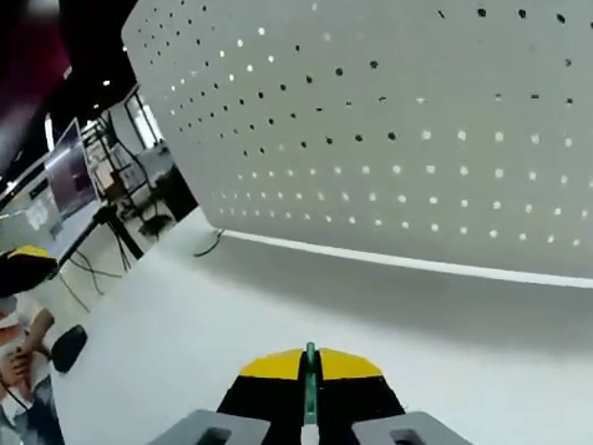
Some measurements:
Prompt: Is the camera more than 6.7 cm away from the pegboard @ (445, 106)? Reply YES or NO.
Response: YES

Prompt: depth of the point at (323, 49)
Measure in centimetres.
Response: 15.2 cm

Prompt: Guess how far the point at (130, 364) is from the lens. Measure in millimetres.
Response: 241 mm

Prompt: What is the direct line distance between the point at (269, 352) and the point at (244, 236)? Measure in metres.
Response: 0.206 m

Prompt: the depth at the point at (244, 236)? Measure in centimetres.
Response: 38.7 cm

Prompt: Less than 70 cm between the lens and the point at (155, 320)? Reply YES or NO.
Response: YES

